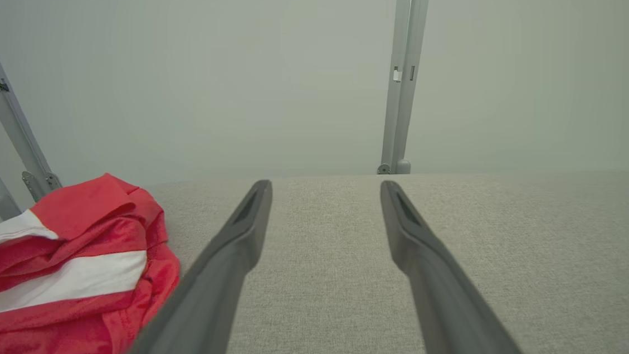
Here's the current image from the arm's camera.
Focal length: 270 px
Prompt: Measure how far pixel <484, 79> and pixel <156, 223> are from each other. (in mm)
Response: 770

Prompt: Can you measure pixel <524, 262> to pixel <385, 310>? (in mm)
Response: 167

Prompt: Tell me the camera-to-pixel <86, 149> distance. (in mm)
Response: 754

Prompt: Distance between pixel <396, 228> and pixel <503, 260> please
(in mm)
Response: 273

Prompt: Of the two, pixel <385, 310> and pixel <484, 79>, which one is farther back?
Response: pixel <484, 79>

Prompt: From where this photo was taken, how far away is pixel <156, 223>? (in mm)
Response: 322

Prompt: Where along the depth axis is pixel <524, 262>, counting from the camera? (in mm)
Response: 281

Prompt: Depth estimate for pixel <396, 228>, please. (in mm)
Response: 87

